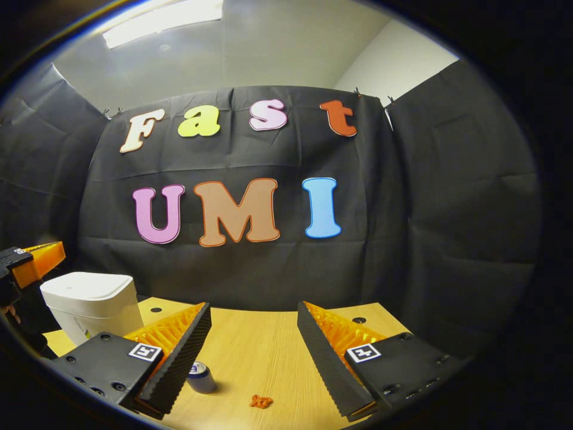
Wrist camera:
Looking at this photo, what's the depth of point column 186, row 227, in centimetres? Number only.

76.7

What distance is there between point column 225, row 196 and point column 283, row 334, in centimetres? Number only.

64.2

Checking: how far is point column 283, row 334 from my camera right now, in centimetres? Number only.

53.6

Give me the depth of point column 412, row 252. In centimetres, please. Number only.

80.8

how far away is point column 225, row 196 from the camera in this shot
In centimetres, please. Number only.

79.3

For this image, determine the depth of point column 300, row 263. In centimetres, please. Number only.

78.9

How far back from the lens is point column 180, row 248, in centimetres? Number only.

75.3

